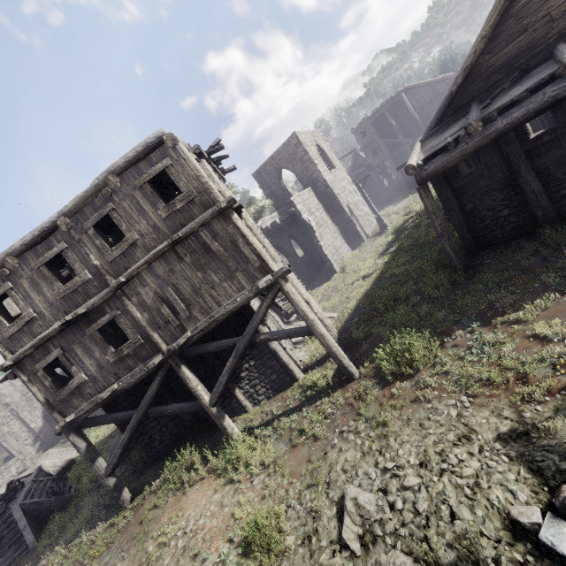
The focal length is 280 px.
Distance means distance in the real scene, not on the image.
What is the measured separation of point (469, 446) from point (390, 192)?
4211cm

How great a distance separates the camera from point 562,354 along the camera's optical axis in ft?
19.7

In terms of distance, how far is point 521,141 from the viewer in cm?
990

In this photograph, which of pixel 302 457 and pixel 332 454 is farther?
pixel 302 457

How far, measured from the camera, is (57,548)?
1070 centimetres

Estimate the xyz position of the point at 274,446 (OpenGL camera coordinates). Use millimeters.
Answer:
(-275, -5338, -9258)

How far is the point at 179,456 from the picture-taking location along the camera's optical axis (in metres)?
10.2

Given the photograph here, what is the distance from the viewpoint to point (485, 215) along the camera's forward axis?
38.4ft

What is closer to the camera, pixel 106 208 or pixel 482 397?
pixel 482 397

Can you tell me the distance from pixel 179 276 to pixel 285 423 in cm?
625

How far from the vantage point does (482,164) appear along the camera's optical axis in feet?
35.6

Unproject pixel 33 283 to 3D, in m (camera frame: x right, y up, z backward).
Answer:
(-8.38, -0.01, -9.49)

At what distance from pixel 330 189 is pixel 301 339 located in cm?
1532

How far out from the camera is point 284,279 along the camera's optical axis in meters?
9.48

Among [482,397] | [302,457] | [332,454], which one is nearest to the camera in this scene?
[482,397]

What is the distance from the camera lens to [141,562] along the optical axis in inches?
293

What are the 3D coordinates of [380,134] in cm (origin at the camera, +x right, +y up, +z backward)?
(1257, 1906, -3641)

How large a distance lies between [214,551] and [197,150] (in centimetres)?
1203

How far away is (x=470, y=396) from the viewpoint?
648 centimetres

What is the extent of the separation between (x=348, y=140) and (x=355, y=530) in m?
83.7

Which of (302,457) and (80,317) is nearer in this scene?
(302,457)

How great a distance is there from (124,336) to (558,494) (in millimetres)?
13117

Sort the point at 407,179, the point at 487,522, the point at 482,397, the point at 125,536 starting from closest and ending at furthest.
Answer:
the point at 487,522 → the point at 482,397 → the point at 125,536 → the point at 407,179
